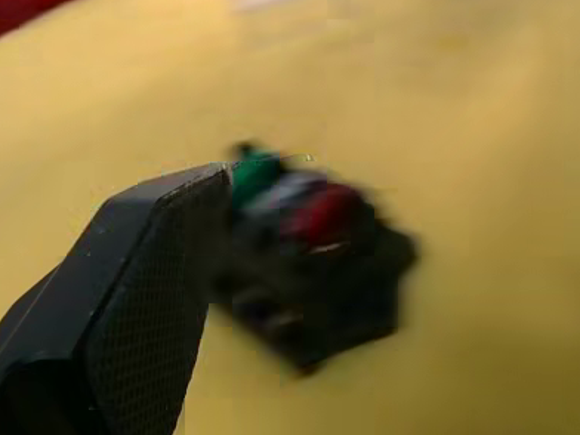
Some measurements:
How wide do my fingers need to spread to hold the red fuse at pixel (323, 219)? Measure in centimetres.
1.3cm
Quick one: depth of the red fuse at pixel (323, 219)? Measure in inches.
5.9in
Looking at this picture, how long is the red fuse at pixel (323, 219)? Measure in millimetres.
18mm
